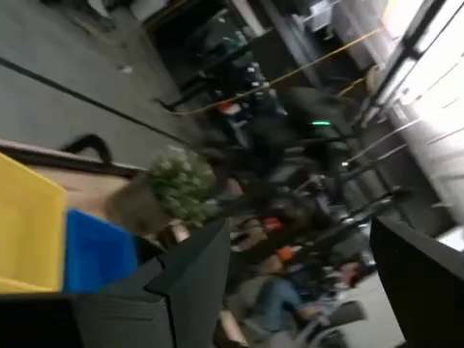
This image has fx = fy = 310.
Looking at the image, does the yellow basket near x=12, y=201 sit to the right of the end effector? Write 1 for yes and 0 for no.
Answer:
0
What distance along the pointing axis separates the jaws from the yellow basket near x=12, y=201? A rough figure will do.
Answer:
25 centimetres.
